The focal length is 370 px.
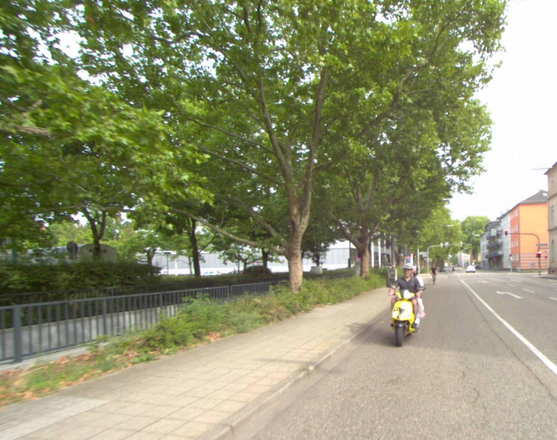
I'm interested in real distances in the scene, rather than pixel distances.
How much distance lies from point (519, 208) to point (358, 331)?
6493cm

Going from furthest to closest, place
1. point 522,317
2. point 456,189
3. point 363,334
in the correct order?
point 456,189
point 522,317
point 363,334

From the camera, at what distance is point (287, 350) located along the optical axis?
721 cm

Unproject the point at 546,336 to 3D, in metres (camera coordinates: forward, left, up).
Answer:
(6.95, -5.97, -2.55)

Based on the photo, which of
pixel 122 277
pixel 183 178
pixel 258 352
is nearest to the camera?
pixel 258 352

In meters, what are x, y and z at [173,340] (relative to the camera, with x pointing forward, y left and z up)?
(7.04, 1.77, -2.18)

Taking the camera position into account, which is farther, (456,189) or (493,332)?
(456,189)

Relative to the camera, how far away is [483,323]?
9.42 metres

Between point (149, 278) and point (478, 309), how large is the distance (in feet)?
43.1

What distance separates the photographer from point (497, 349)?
632 centimetres

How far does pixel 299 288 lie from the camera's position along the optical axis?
1346 centimetres

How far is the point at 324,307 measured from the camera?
13752 mm

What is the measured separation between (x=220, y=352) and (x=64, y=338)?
702cm

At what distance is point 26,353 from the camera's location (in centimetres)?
1134

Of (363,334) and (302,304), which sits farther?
(302,304)

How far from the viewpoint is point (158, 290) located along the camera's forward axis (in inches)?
676

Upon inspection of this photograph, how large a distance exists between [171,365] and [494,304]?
12.7 m

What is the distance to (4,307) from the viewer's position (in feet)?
43.2

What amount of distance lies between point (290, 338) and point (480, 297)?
1235 cm

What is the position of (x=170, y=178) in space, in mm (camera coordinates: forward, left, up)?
(7952, 1888, 720)

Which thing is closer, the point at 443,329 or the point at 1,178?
the point at 443,329

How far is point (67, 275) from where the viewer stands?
14.7 metres

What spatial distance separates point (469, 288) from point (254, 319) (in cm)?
1886
